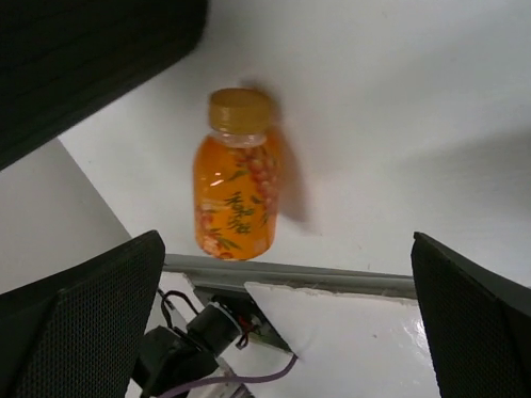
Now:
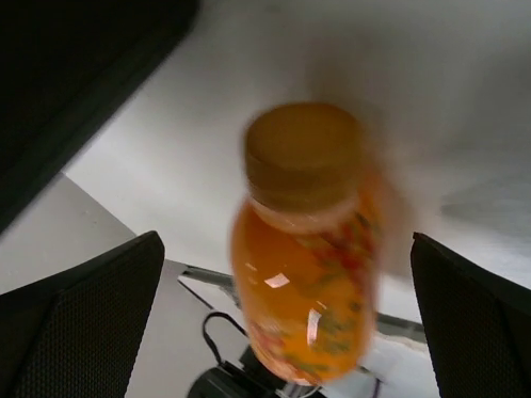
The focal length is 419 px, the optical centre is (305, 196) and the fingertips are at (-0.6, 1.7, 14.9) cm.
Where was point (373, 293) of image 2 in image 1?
[269, 210]
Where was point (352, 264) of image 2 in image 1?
[254, 170]
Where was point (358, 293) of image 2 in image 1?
[257, 191]
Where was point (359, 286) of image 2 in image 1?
[257, 186]
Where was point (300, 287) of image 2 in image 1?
[226, 179]
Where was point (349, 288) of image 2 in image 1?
[251, 186]
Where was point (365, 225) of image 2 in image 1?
[265, 153]
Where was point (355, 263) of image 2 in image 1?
[256, 170]
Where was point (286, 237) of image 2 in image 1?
[223, 150]
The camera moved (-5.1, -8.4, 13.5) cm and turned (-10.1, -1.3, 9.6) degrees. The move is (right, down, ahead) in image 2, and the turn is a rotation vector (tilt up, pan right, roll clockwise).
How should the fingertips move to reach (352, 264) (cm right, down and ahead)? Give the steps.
In image 1: (254, 170)
Lens distortion: small
With the camera's turn undone = (254, 170) rotated by (10.1, 1.3, -9.6) degrees = (252, 103)
Shift in y = 103 − 264 = -161 px
Pixels from centre = 103 − 196 = -93 px
Depth = (focal length × move down − pixels from centre × move ahead) ÷ shift = (419 × (-8.4) − (-93) × 13.5) ÷ (-161) = (-3519.6 − (-1255.5)) ÷ (-161) = -2264.1 ÷ (-161) = 14.1 cm
Right of the camera = (x − centre x) × depth ÷ focal length = (352 − 305) × 14.1 ÷ 419 = 1.6 cm
Down from the camera = (y − centre y) × depth ÷ focal length = (264 − 196) × 14.1 ÷ 419 = 2.3 cm
Offset = (right, down, depth) − fingertips = (1.6, 2.3, 14.1) − (-0.6, 1.7, 14.9) = (2.2, 0.6, -0.8) cm
Between the fingers? maybe
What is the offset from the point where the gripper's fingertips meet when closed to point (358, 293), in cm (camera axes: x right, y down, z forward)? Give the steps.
In image 1: (257, 191)
Lens distortion: small
With the camera's turn undone = (257, 191) rotated by (10.1, 1.3, -9.6) degrees = (259, 124)
Shift in y = 124 − 293 = -169 px
Pixels from centre = 124 − 196 = -72 px
Depth = (focal length × move down − pixels from centre × move ahead) ÷ shift = (419 × (-8.4) − (-72) × 13.5) ÷ (-169) = (-3519.6 − (-972)) ÷ (-169) = -2547.6 ÷ (-169) = 15.1 cm
Right of the camera = (x − centre x) × depth ÷ focal length = (358 − 305) × 15.1 ÷ 419 = 1.9 cm
Down from the camera = (y − centre y) × depth ÷ focal length = (293 − 196) × 15.1 ÷ 419 = 3.5 cm
Offset = (right, down, depth) − fingertips = (1.9, 3.5, 15.1) − (-0.6, 1.7, 14.9) = (2.5, 1.8, 0.2) cm
Between the fingers? maybe
